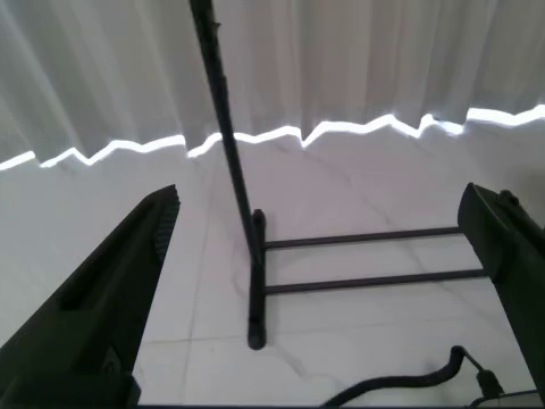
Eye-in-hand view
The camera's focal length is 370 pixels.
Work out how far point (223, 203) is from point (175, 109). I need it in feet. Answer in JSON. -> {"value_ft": 1.3}
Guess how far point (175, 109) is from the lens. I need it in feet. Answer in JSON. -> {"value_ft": 4.3}
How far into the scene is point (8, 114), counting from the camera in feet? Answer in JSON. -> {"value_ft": 4.3}
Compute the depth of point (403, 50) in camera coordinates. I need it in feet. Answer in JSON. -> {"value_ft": 3.9}
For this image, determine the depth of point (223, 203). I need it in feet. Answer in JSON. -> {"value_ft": 3.8}
